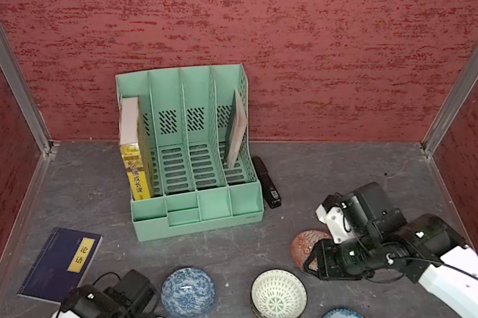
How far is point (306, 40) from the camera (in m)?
1.000
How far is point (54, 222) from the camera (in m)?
1.054
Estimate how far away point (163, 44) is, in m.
1.012
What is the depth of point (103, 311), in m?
0.569
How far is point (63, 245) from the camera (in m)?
0.998
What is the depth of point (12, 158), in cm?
109.0
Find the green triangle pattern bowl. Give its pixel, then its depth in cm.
(278, 294), 88.4 cm
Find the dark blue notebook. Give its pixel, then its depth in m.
(64, 262), 0.972 m
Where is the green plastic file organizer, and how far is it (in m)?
(185, 113), 1.154 m
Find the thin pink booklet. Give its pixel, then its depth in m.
(240, 116), 1.040 m
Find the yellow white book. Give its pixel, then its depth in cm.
(129, 107), 93.3 cm
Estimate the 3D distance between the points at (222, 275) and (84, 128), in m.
0.632
